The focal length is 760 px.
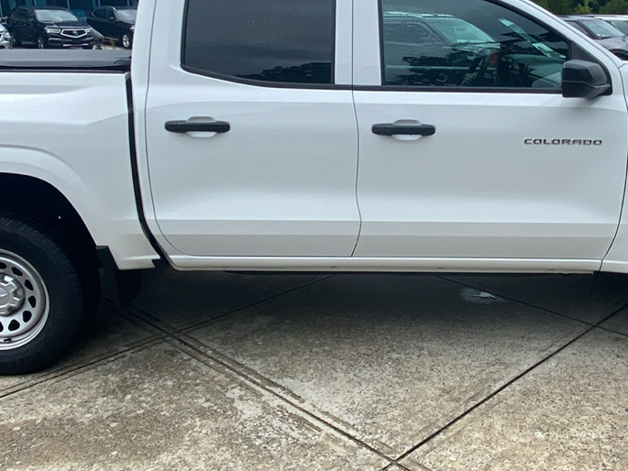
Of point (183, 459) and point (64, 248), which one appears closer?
point (183, 459)

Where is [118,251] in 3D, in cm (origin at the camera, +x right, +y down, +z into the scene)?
(-92, 7, 371)

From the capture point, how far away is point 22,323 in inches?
153

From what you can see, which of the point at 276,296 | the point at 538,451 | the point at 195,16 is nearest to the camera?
the point at 538,451

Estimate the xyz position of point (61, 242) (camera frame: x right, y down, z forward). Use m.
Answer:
(-1.20, 0.02, 3.76)

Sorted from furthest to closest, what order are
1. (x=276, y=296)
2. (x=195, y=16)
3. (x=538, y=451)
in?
(x=276, y=296) → (x=195, y=16) → (x=538, y=451)

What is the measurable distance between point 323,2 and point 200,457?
6.85 feet

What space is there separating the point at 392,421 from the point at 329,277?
6.17 ft

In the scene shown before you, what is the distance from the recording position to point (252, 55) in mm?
3547

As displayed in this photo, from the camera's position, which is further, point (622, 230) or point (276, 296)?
point (276, 296)

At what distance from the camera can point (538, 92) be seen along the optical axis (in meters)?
3.44

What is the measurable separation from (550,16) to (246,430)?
92.6 inches

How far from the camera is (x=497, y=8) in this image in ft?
11.5

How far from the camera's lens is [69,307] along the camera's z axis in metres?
3.77

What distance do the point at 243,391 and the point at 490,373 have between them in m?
1.18

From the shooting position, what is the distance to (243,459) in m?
3.09

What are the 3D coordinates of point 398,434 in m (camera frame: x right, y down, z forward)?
(0.36, 0.82, 3.20)

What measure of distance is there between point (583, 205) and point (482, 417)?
1091mm

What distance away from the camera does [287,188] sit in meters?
3.57

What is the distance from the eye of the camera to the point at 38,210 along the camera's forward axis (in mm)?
3872

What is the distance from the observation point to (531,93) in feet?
11.3

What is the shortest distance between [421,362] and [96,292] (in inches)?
65.8

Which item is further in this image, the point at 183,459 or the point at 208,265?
the point at 208,265
